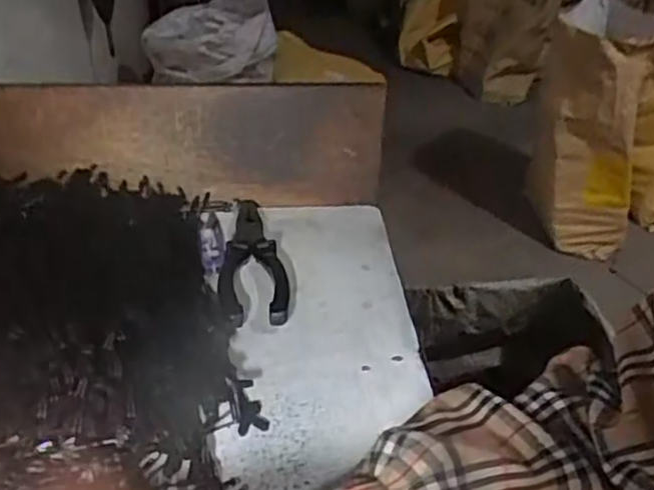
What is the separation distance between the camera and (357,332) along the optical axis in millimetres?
502

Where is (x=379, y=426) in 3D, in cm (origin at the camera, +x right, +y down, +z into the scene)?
(3.1, 10.8, 42.4)

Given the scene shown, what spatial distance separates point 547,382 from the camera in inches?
13.45

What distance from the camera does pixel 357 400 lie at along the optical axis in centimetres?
44.1

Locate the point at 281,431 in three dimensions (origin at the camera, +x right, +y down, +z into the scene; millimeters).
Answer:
(-26, 109, 415)

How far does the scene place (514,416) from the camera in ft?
1.051

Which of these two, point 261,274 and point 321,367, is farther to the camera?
point 261,274

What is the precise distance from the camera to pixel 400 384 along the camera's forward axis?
0.454 meters

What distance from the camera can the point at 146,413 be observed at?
39.7 cm

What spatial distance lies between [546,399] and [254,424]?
17.1 cm

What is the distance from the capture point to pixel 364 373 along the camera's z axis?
1.513ft

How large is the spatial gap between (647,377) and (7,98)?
1.685ft

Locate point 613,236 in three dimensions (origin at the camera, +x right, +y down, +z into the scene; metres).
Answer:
(0.822, -0.025, 2.062)

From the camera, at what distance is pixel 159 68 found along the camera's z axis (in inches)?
98.27

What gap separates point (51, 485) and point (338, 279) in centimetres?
26.1

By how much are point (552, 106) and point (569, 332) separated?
153.1 cm

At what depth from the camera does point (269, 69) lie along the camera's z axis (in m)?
2.693

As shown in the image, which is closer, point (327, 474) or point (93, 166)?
point (327, 474)

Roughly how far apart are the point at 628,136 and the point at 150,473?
1.817 meters

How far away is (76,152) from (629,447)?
0.491m

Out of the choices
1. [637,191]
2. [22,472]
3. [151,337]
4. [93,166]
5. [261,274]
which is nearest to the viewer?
[22,472]

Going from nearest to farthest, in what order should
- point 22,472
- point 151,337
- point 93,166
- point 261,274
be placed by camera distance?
point 22,472
point 151,337
point 261,274
point 93,166

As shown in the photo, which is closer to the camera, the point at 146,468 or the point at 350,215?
the point at 146,468
